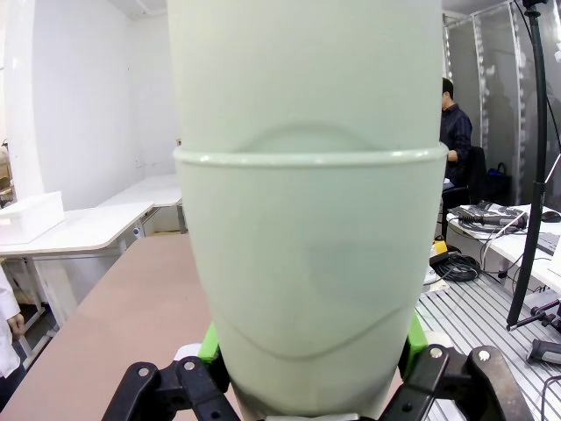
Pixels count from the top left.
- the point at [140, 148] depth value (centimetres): 316
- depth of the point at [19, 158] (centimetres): 145
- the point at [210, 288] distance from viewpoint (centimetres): 8
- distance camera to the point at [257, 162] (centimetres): 6
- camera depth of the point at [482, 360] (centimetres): 8
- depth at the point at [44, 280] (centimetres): 165
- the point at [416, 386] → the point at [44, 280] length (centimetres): 227
